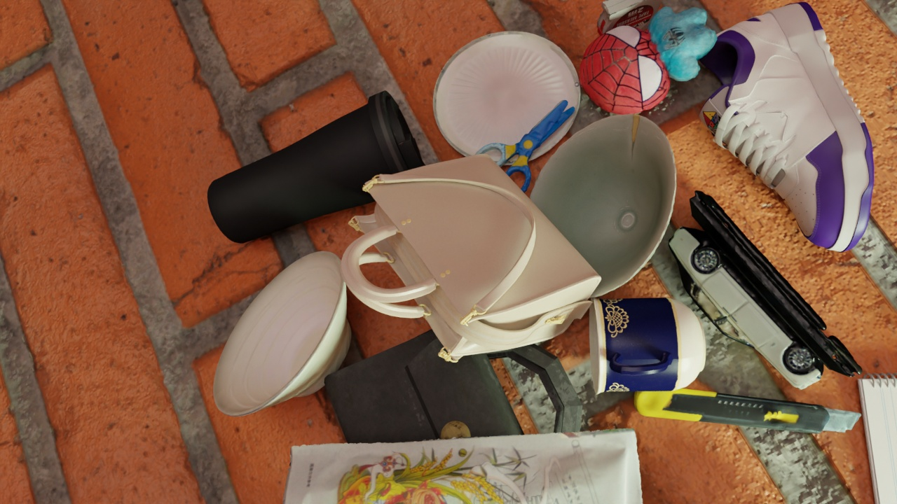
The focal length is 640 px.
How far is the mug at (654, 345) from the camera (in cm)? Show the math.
Endpoints: (589, 345), (706, 345)
True size ≈ 10.0 cm
Size in pixels = 706 − 589 = 117 px
Depth = focal length × true size / size in pixels = 640 × 10.0 / 117 = 54.7 cm
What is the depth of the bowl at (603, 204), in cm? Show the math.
Endpoints: (568, 138), (646, 264)
True size ≈ 13.9 cm
Size in pixels = √((646 − 568)² + (264 − 138)²) = 148 px
Depth = focal length × true size / size in pixels = 640 × 13.9 / 148 = 60.1 cm
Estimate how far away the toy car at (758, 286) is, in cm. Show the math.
Endpoints: (692, 197), (854, 376)
True size ≈ 21.4 cm
Size in pixels = √((854 − 692)² + (376 − 197)²) = 241 px
Depth = focal length × true size / size in pixels = 640 × 21.4 / 241 = 56.8 cm
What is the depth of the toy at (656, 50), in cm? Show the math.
Endpoints: (585, 50), (710, 50)
True size ≈ 12.3 cm
Size in pixels = 710 − 585 = 125 px
Depth = focal length × true size / size in pixels = 640 × 12.3 / 125 = 63.0 cm
